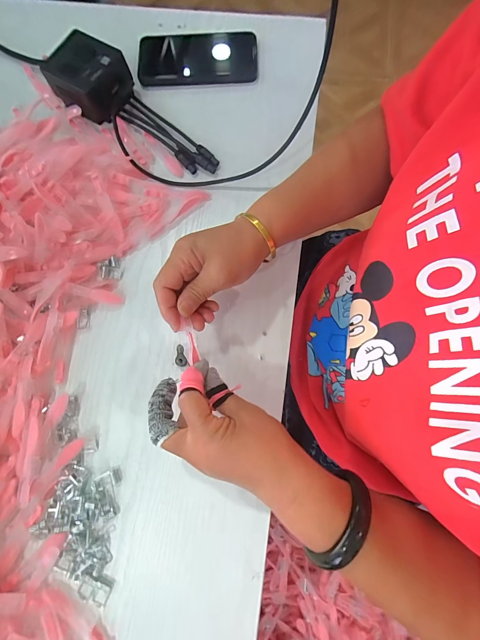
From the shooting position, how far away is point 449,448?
0.610 feet

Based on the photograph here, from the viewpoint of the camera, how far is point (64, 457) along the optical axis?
1.000ft

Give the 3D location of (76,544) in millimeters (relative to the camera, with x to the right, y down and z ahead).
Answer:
(-156, 213, 290)

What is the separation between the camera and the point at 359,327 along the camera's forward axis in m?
0.27

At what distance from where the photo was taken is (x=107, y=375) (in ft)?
1.05

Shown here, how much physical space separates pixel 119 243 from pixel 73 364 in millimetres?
146

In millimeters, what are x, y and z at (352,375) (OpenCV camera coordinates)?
(101, 50, 272)

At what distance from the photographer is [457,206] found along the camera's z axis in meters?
0.19

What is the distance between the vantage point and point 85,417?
0.32 meters

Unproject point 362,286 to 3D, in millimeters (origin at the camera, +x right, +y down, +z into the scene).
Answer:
(110, -30, 274)

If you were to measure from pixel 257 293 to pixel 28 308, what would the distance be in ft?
0.82

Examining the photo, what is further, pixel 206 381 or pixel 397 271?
pixel 206 381

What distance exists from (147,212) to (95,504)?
1.020 ft

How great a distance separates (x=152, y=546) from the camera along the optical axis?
0.29m

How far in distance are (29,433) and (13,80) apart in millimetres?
445

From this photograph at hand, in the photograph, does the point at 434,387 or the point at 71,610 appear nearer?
the point at 434,387

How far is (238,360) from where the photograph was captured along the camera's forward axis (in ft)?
1.07

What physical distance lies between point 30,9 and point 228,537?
2.583 ft

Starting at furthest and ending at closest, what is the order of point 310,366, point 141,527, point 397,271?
point 310,366
point 141,527
point 397,271

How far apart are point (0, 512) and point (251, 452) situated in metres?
0.27

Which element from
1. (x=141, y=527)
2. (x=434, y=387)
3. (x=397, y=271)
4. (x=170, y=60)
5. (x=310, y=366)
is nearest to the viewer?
(x=434, y=387)

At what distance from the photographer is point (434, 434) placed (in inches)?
7.71

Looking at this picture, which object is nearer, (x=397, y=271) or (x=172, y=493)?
(x=397, y=271)
